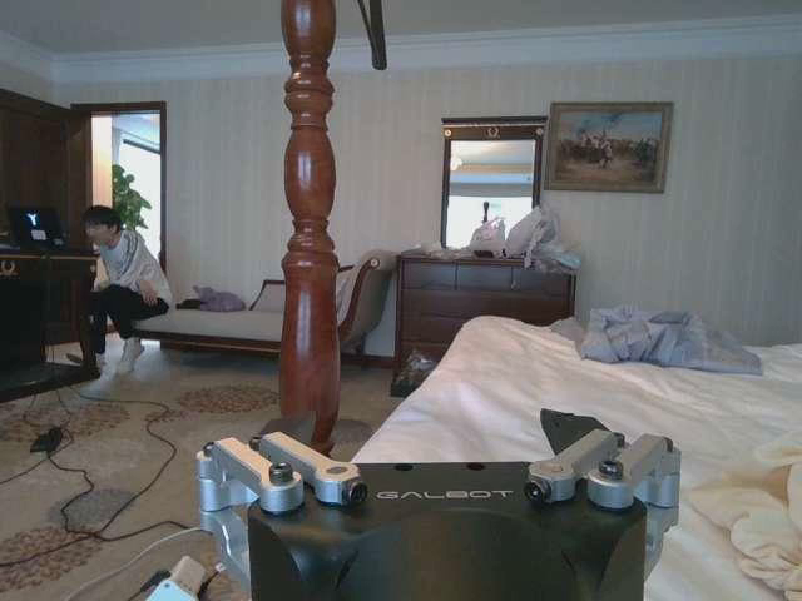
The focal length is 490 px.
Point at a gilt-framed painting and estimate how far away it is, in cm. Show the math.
Pixel: (608, 147)
Edge pixels: (547, 144), (668, 148)
Size in the image = sqrt((668 - 547)^2 + (148 - 144)^2) = 121 px
Actual size ≈ 80.8 cm
Distance from the camera = focal length * actual size / size in the image = 490 * 80.8 / 121 = 327.2 cm
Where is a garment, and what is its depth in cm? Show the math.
Pixel: (118, 303)
Edge pixels: (108, 288), (132, 330)
Size in the image = sqrt((132 - 108)^2 + (330 - 288)^2) = 48 px
Actual size ≈ 32.9 cm
Distance from the camera = focal length * actual size / size in the image = 490 * 32.9 / 48 = 335.9 cm
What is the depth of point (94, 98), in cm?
425.8
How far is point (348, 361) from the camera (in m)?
3.906
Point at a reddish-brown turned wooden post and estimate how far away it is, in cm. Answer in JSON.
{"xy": [310, 344], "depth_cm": 76.7}
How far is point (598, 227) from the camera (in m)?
3.517
